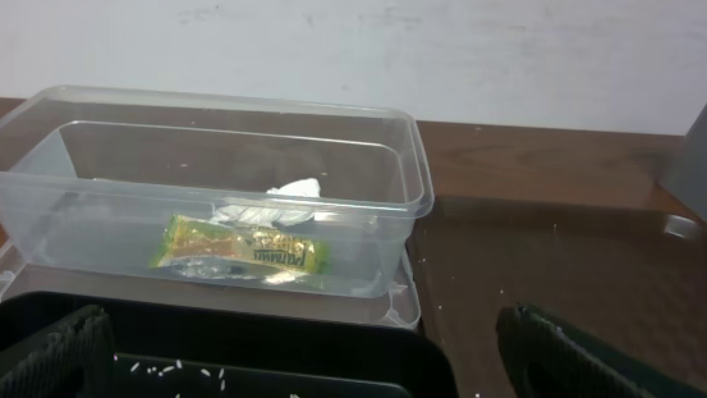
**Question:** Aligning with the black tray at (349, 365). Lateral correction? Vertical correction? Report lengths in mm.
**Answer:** 29 millimeters right and 144 millimeters down.

